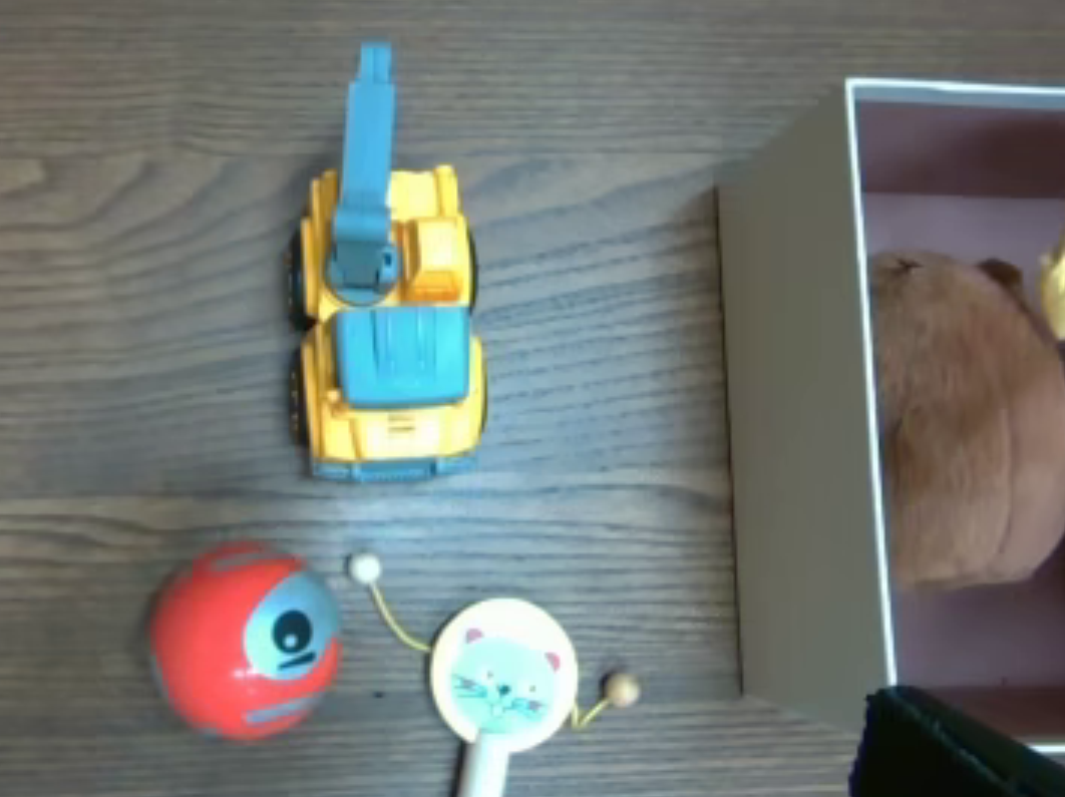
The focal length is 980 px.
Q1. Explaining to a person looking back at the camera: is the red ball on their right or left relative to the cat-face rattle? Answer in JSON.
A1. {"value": "right"}

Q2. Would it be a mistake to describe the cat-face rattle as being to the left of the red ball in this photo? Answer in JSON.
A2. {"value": "yes"}

